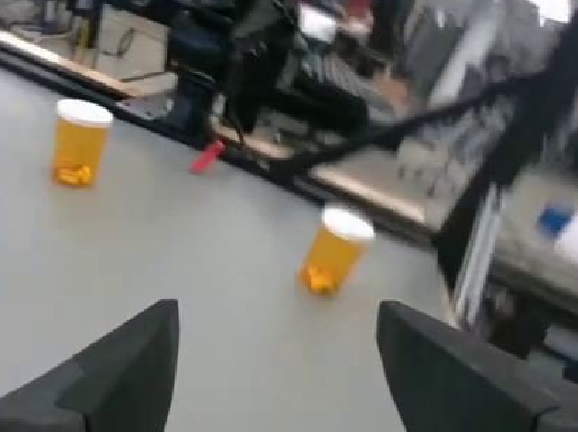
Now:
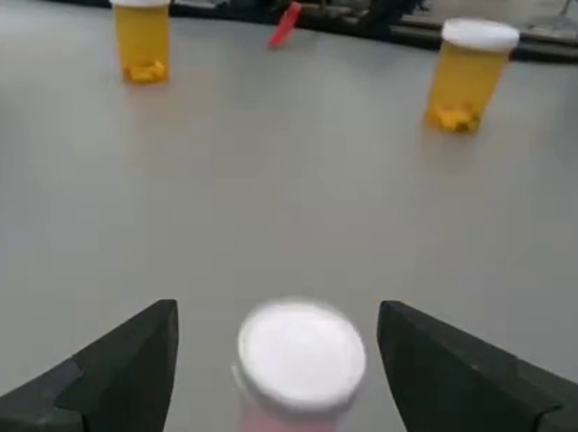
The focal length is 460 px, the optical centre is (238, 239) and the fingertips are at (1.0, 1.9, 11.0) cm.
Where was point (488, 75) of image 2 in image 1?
[348, 259]
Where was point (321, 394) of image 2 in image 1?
out of view
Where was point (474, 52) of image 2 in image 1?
[340, 239]
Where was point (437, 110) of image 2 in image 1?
[309, 271]
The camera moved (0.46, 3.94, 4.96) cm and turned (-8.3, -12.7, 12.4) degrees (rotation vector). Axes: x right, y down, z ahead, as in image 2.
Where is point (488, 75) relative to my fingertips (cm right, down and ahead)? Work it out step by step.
Same point in image 1: (348, 259)
Lens distortion: small
Corrected for the turn = (348, 259) rotated by (8.3, 12.7, -12.4) degrees = (459, 153)
Disparity in y = 153 − 75 = 78 px
Pixels from centre = 153 − 239 = -86 px
Depth = (focal length × move down − pixels from centre × move ahead) ÷ disparity = (460 × 3.94 − (-86) × 4.96) ÷ 78 = (1812.4 − (-426.56)) ÷ 78 = 2238.96 ÷ 78 = 28.7 cm
Right of the camera ≈ 15.8 cm
Down from the camera ≈ -10.4 cm
Offset = (right, down, depth) − fingertips = (15.8, -10.4, 28.7) − (1.0, 1.9, 11.0) = (14.8, -12.3, 17.7) cm
Between the fingers? no
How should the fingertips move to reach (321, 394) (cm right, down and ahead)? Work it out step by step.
Same point in image 1: out of view, so can't triangulate
Depth by eye ≈ 9.5 cm
Right of the camera = (x − centre x) × depth ÷ focal length = (321 − 238) × 9.5 ÷ 460 = 1.7 cm
Down from the camera = (y − centre y) × depth ÷ focal length = (394 − 239) × 9.5 ÷ 460 = 3.2 cm
Offset = (right, down, depth) − fingertips = (1.7, 3.2, 9.5) − (1.0, 1.9, 11.0) = (0.7, 1.3, -1.5) cm
Between the fingers? yes
